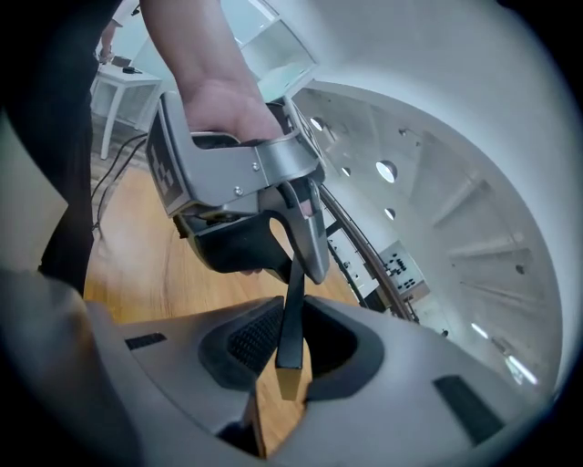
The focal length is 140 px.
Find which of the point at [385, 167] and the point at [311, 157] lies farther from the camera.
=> The point at [385, 167].
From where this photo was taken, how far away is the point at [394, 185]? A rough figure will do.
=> 4.3 m.
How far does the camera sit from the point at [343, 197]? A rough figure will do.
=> 5.9 m.
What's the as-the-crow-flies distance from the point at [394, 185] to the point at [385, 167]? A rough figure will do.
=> 3.0 m.
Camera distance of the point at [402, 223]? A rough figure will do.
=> 4.5 m.
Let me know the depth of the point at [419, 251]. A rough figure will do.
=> 4.1 m.
